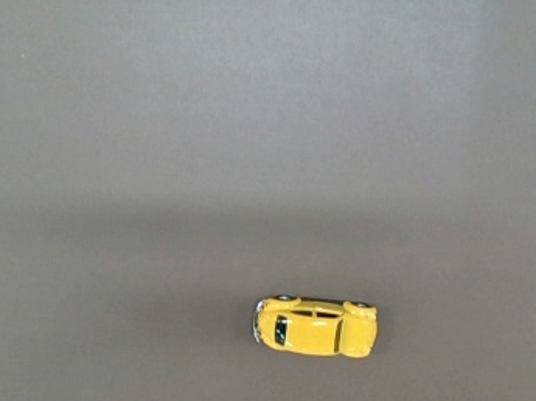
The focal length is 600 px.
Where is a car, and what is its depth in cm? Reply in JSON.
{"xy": [314, 327], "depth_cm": 51.1}
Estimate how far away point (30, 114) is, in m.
0.511
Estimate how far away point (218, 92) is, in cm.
51.2
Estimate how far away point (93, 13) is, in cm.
49.8
